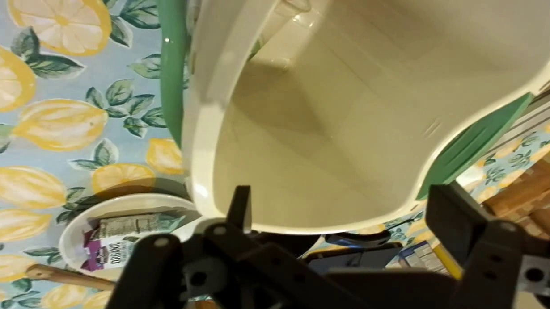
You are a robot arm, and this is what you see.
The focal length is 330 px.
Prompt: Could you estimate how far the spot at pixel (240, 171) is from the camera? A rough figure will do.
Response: ~11 inches

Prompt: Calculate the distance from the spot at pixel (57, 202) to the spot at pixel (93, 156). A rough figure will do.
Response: ~4 inches

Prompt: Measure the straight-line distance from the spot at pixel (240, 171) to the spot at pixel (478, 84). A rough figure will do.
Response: ~8 inches

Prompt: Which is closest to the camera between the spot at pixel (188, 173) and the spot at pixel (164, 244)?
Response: the spot at pixel (164, 244)

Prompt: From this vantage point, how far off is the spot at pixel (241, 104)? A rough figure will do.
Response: ~14 inches

